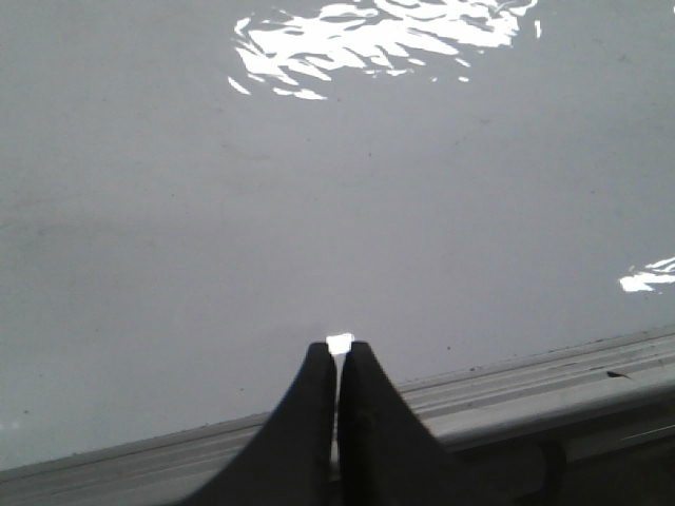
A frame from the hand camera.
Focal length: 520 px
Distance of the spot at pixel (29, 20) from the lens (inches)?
Approximately 7.9 in.

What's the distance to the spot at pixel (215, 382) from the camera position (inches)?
Approximately 6.6 in.

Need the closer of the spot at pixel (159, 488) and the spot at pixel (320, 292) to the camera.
The spot at pixel (159, 488).

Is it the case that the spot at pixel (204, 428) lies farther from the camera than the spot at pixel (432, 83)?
No.

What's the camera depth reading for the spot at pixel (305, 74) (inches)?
Approximately 8.2 in.

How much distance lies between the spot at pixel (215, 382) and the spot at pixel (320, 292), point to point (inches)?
Approximately 1.8 in.

